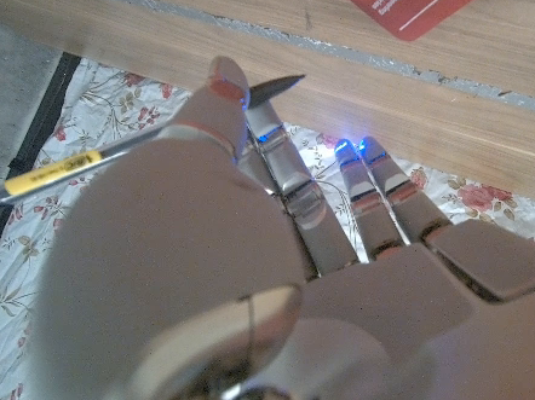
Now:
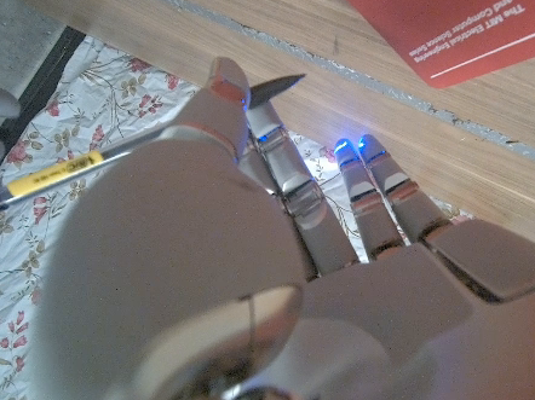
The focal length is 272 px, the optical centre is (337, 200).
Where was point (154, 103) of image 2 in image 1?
[151, 114]
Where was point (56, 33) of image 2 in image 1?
[54, 60]
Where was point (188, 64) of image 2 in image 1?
[177, 70]
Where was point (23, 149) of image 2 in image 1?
hidden
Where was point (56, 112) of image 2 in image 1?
[63, 137]
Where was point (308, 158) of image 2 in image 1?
[305, 148]
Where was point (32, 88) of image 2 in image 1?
[38, 117]
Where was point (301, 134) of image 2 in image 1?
[297, 124]
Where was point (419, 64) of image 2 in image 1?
[385, 17]
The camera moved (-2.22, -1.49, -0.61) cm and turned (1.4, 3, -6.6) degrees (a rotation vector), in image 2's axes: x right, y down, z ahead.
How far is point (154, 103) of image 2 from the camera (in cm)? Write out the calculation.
Same point in image 1: (151, 114)
Lens distortion: small, but non-square pixels can throw off triangulation
Depth by eye ≈ 59.1 cm
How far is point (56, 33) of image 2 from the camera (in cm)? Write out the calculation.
Same point in image 1: (54, 60)
Lens distortion: small, but non-square pixels can throw off triangulation
Depth by eye ≈ 64.2 cm
